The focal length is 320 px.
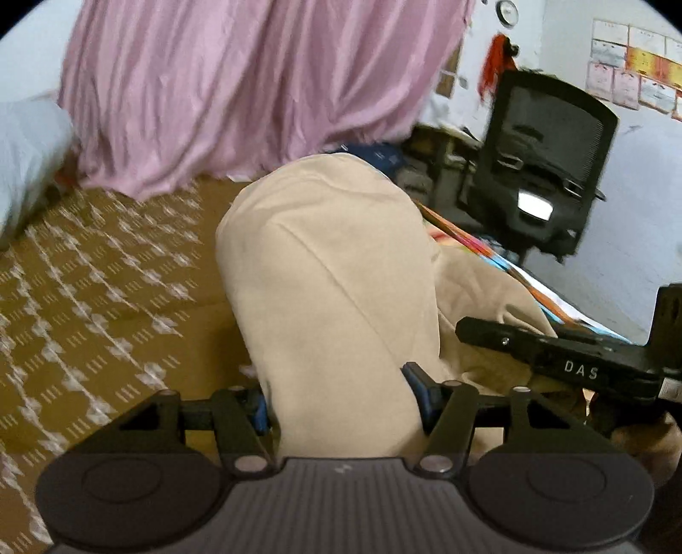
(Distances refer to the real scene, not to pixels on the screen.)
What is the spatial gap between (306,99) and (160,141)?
649mm

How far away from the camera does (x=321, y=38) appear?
992mm

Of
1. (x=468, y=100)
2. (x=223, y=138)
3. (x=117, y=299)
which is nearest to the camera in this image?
(x=117, y=299)

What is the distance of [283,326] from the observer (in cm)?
12.5

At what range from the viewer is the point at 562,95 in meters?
0.644

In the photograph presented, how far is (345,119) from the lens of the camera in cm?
127.4

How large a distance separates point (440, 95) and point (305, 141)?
844 mm

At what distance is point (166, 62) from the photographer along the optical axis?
2.217 ft

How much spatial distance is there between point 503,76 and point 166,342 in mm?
1126

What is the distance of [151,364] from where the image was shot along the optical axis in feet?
1.051

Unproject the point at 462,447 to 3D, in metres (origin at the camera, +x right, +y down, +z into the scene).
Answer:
(0.027, 0.036, 0.064)

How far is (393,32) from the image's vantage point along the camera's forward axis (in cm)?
105.8

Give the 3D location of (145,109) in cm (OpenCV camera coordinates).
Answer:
(-68.3, -63.2, 77.2)

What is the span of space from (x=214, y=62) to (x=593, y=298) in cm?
224.4

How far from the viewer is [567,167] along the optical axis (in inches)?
30.44

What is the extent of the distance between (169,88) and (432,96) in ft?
4.247

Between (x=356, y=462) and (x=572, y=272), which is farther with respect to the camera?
(x=572, y=272)

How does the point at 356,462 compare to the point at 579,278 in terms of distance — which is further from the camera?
the point at 579,278

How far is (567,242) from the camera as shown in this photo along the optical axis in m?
0.919

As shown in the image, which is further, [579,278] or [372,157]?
[579,278]

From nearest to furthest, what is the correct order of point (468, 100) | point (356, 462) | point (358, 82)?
point (356, 462) → point (358, 82) → point (468, 100)

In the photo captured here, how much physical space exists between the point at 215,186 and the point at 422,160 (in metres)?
0.905

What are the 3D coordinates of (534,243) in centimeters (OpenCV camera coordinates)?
(63.3, -17.3, 91.1)
